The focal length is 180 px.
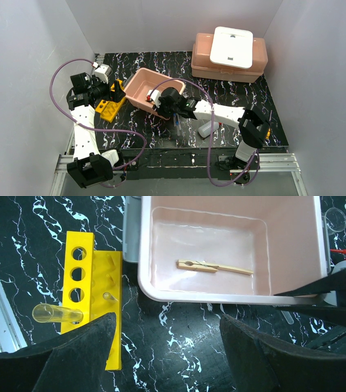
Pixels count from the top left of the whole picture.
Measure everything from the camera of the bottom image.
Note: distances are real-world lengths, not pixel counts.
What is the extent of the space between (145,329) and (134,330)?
0.072ft

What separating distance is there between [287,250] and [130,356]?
36.6 cm

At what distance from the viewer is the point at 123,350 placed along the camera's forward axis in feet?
1.136

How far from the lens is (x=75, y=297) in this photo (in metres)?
0.342

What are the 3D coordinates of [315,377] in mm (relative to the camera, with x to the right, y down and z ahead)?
(44, 25, 53)

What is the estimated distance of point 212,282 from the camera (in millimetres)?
391

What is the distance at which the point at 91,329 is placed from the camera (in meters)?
0.104

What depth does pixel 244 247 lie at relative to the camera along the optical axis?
0.416m

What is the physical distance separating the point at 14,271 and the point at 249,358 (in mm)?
419

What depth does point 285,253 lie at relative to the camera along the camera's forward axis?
1.103ft

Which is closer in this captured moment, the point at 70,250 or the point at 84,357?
the point at 84,357

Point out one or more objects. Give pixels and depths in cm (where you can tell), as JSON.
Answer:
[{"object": "small clear beaker", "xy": [336, 218]}, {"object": "yellow test-tube rack", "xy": [83, 277]}, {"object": "clear glass tube", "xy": [57, 314]}, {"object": "wooden stick", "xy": [215, 266], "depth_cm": 38.7}]

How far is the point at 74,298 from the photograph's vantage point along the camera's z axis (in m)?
0.342

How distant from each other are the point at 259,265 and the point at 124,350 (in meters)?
0.345

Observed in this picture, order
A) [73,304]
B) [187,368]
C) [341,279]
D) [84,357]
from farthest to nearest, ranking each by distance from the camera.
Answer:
1. [187,368]
2. [73,304]
3. [341,279]
4. [84,357]

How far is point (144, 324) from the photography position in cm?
35.9

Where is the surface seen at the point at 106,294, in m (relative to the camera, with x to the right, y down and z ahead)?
(-0.097, -0.003, 0.270)
